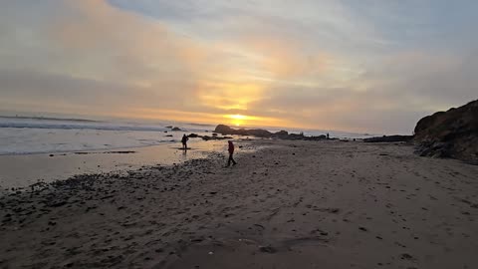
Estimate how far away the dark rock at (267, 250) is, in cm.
581.6
